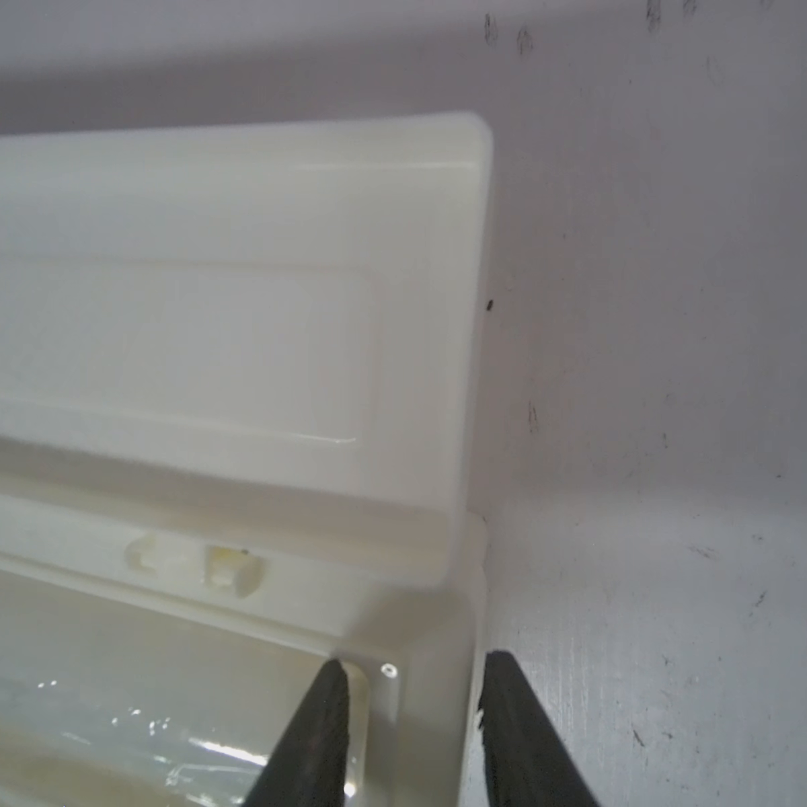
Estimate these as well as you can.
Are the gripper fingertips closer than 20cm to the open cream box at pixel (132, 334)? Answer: yes
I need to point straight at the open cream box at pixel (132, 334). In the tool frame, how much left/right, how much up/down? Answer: left 6.8cm, then up 5.1cm
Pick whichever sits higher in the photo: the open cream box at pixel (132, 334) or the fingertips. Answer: the open cream box at pixel (132, 334)
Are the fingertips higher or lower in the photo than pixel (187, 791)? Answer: higher
